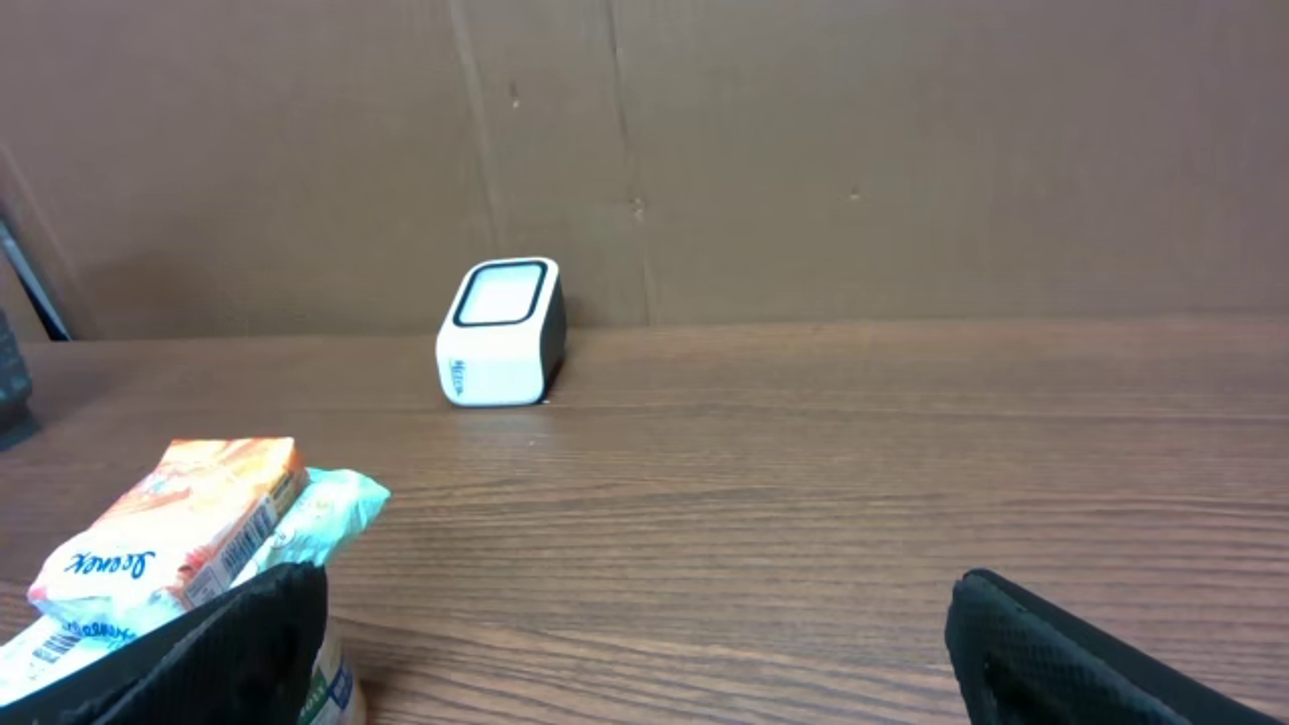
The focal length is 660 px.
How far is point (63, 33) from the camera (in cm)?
68.4
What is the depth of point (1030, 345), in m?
0.523
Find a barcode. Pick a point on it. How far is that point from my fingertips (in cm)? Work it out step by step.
Where the fingertips would meet: at (637, 599), depth ~ 9.5 cm
Barcode: at (238, 550), depth ~ 22.4 cm
Ahead = object depth - fingertip depth = 22.4 - 9.5 = 12.9 cm
Right of the fingertips ~ -13.8 cm
Down from the fingertips ~ 3.1 cm
Distance = sqrt(ahead**2 + right**2 + down**2) = sqrt(12.9**2 + (-13.8)**2 + 3.1**2) = 19.1 cm
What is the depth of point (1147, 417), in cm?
41.5
